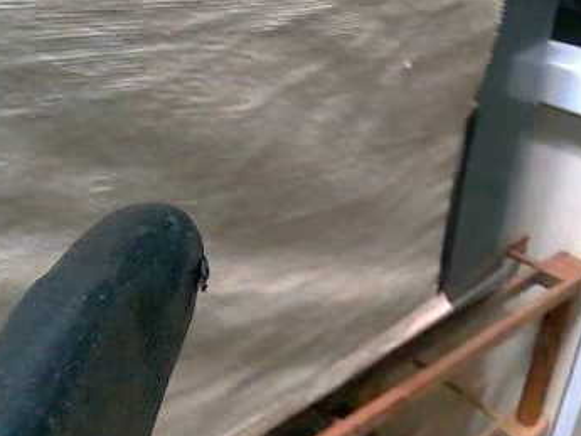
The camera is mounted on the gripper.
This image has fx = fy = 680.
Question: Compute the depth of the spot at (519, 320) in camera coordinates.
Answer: 50 cm

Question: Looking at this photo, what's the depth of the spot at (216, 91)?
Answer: 25 cm

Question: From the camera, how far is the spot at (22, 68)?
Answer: 21 cm

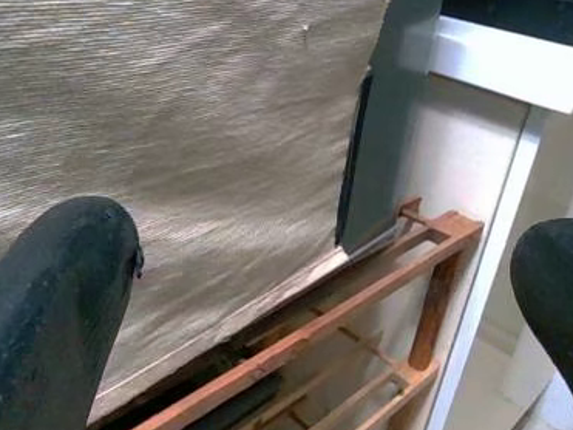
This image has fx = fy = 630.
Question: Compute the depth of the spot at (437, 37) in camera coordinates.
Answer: 56 cm

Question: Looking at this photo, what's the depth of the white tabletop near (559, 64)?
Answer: 51 cm

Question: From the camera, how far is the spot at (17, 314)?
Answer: 6 cm

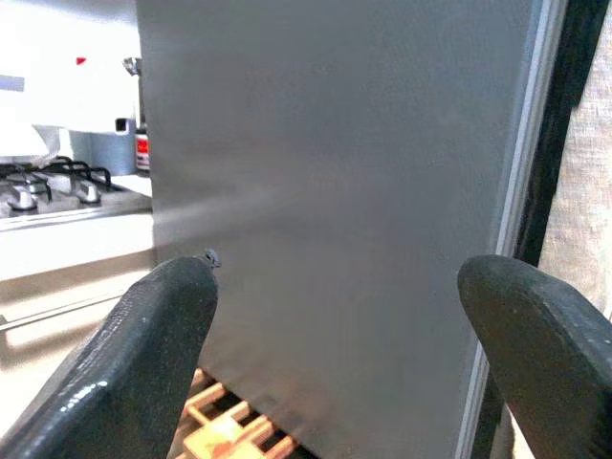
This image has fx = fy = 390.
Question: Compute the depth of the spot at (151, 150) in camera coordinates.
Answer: 50 cm

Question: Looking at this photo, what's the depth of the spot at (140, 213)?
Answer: 60 cm

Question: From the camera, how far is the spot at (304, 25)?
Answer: 29 cm

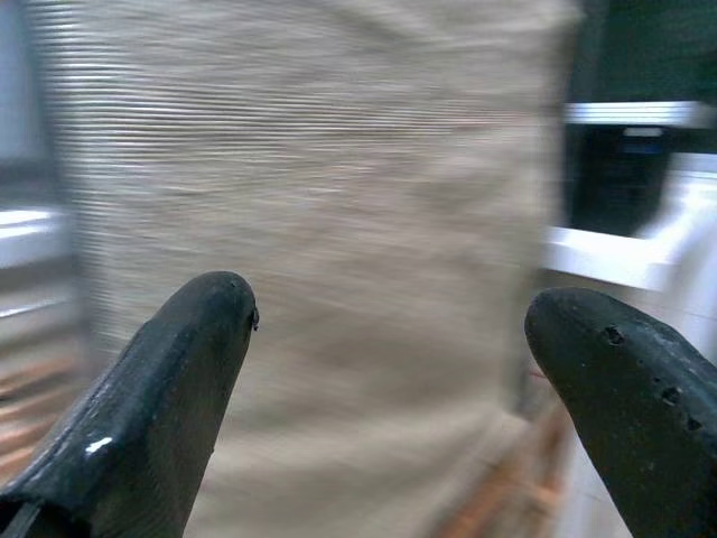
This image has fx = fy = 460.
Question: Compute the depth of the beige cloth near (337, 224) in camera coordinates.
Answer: 16 cm

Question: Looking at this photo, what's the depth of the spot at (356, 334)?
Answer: 18 cm

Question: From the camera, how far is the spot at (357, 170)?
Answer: 16 cm

